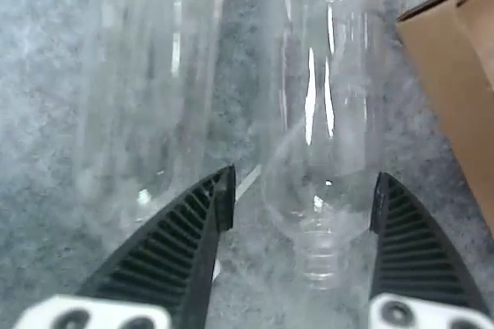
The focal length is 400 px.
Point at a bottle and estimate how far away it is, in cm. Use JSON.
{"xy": [320, 98], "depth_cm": 15.3}
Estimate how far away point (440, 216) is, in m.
0.167
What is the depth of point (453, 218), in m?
0.167
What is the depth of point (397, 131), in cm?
16.4
